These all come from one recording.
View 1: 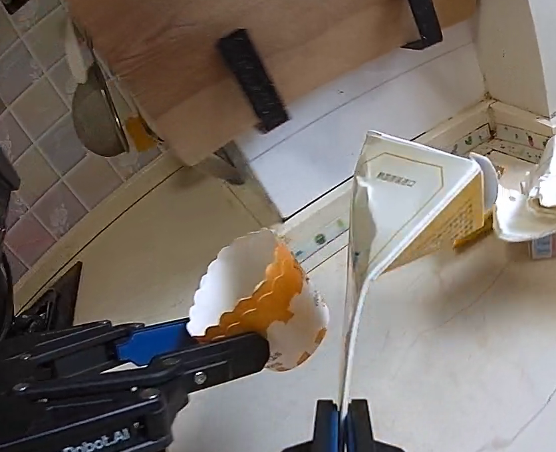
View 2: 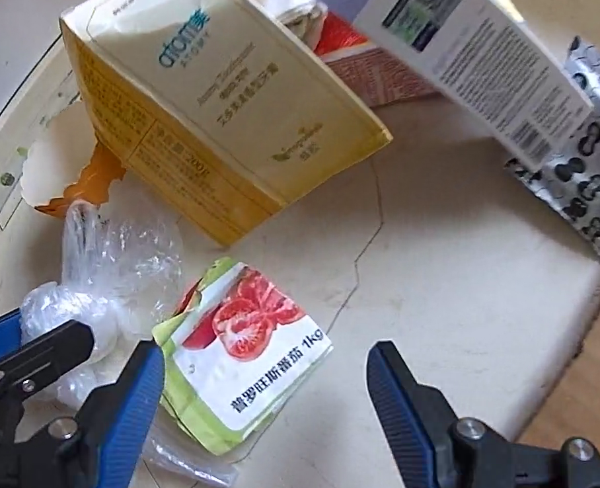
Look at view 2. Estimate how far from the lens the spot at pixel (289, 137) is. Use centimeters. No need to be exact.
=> around 13cm
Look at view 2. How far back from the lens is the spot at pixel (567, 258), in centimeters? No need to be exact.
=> around 13cm
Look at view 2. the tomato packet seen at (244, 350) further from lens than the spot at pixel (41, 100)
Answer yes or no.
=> no
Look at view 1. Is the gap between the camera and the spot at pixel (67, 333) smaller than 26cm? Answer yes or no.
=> yes
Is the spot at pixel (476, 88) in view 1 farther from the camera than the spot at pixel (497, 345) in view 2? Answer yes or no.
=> yes
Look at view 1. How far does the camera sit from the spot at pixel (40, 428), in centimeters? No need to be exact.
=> around 10cm
